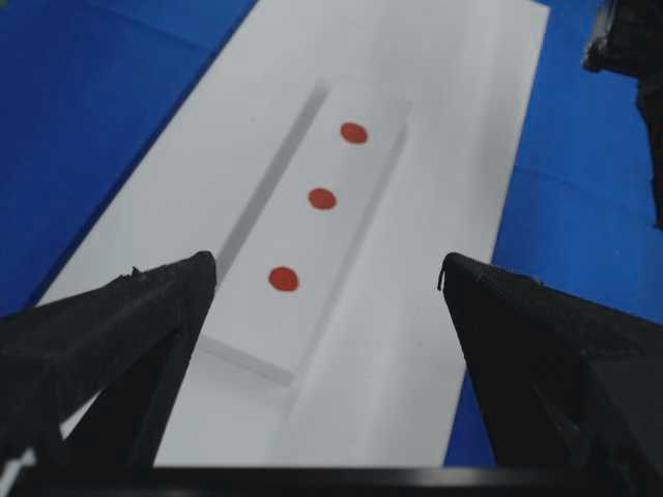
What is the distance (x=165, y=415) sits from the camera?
0.451 feet

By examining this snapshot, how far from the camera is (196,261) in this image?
6.05 inches

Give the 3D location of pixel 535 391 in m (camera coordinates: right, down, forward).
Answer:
(0.042, 0.029, 0.130)

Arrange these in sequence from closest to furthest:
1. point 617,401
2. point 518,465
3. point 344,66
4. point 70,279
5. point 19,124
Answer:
point 617,401, point 518,465, point 70,279, point 19,124, point 344,66

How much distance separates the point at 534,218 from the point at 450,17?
0.205 metres

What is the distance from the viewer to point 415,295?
392mm

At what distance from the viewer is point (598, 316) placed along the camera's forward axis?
111 mm

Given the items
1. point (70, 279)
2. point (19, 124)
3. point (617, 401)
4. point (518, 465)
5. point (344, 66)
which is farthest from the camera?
point (344, 66)

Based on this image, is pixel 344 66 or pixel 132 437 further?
pixel 344 66

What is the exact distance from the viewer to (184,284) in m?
0.144

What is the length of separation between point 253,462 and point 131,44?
11.93 inches

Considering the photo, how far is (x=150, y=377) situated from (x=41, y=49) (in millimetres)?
379

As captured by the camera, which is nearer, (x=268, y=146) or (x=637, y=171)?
(x=268, y=146)

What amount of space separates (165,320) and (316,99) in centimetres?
35.3

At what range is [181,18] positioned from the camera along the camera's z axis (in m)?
0.489

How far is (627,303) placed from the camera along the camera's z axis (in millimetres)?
421

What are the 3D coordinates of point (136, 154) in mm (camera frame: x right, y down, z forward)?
(-115, -56, 413)

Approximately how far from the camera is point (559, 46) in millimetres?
560

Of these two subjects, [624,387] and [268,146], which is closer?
[624,387]

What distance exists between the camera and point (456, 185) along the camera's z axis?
0.447 metres

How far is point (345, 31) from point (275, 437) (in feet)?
1.063

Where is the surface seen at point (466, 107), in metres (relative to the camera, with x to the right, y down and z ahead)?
(0.109, -0.103, 0.492)

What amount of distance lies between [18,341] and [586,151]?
0.472 metres
